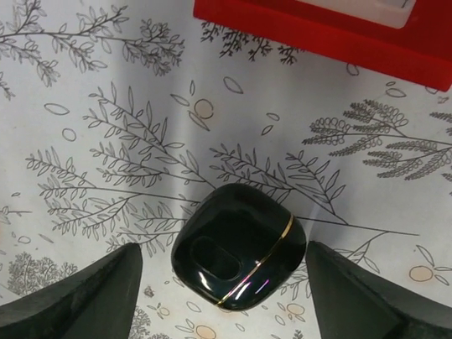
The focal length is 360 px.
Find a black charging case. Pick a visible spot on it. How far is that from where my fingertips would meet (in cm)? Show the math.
Where the fingertips would meet: pixel (223, 250), depth ≈ 14.9 cm
Black charging case: pixel (241, 241), depth ≈ 12.9 cm
Forward = object depth − fingertip depth = 12.9 − 14.9 = -2.0 cm
Right of the fingertips ≈ 0.6 cm
Down from the fingertips ≈ -0.6 cm
Distance = √(forward² + right² + down²) = √((-2.0)² + 0.6² + (-0.6)²) = 2.2 cm
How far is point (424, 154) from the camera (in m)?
0.123
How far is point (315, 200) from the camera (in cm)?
14.1
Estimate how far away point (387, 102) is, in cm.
11.8
